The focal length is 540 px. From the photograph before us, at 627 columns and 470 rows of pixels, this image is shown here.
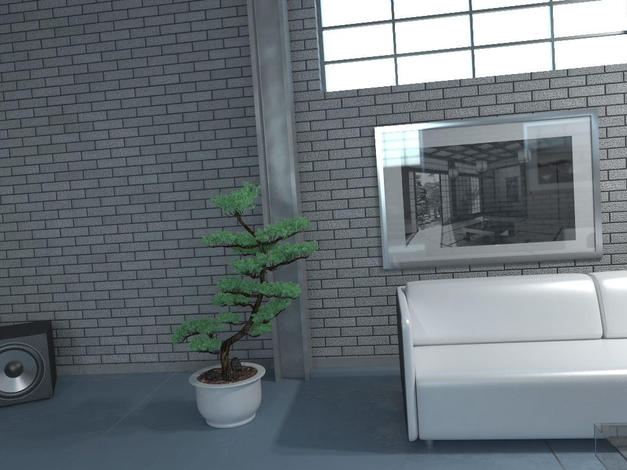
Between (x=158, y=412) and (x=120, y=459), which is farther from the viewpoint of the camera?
(x=158, y=412)

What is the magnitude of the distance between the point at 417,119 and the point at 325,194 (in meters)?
0.84

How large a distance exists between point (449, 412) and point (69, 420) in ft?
7.49

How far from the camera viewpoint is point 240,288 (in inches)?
115

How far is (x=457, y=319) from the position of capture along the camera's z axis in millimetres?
3085

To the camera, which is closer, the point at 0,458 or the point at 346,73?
the point at 0,458

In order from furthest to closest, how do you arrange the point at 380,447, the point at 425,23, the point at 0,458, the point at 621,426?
the point at 425,23 → the point at 0,458 → the point at 380,447 → the point at 621,426

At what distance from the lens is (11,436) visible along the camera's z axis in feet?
10.3

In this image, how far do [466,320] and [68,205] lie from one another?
3058 millimetres

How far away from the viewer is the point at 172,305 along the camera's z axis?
163 inches

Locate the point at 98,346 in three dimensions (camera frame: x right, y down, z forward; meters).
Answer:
(-1.68, 0.87, 4.24)

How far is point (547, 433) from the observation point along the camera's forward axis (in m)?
2.49

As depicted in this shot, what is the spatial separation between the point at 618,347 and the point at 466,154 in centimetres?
159

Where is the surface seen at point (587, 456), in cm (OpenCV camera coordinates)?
(123, 100, 245)

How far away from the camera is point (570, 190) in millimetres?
3700

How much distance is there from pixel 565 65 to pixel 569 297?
70.2 inches

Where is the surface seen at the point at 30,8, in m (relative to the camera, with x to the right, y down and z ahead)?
(-2.14, -1.71, 4.11)

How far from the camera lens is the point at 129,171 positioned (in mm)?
4103

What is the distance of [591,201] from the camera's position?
12.1 ft

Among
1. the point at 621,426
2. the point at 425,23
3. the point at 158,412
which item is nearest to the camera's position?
the point at 621,426

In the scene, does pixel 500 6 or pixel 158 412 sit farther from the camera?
pixel 500 6

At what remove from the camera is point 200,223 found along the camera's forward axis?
406 centimetres

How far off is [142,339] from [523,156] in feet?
10.2
